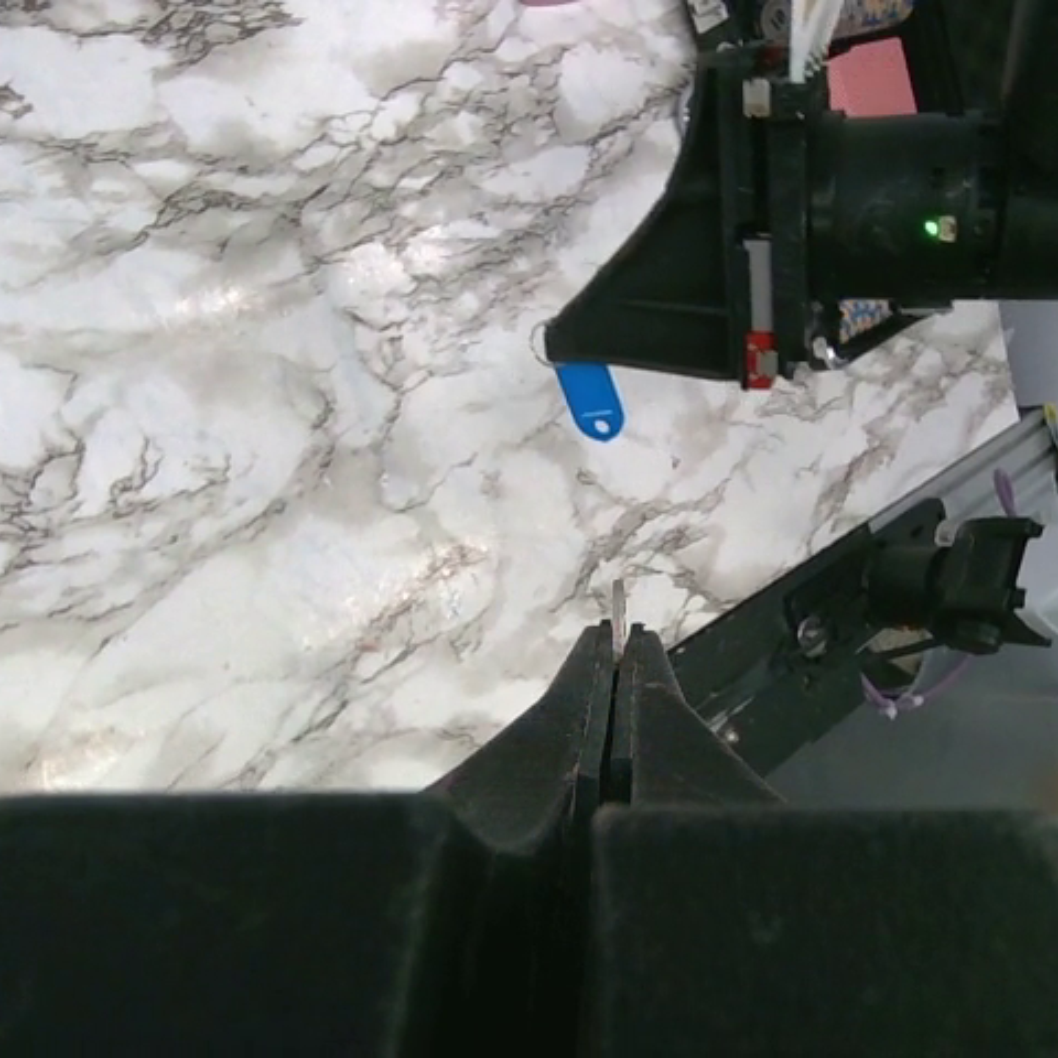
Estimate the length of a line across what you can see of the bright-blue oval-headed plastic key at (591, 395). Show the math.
True size ≈ 3.3 cm
Endpoints: (580, 364), (607, 438)
Size in pixels = √((607 − 580)² + (438 − 364)²) = 79 px
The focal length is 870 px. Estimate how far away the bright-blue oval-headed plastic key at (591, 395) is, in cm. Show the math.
Depth = focal length × true size / size in pixels = 870 × 3.3 / 79 = 36.3 cm
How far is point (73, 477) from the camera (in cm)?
34.7
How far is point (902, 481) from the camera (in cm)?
70.2
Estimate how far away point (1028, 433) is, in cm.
82.0
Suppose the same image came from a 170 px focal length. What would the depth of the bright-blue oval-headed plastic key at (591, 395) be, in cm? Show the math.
Depth = focal length × true size / size in pixels = 170 × 3.3 / 79 = 7.1 cm
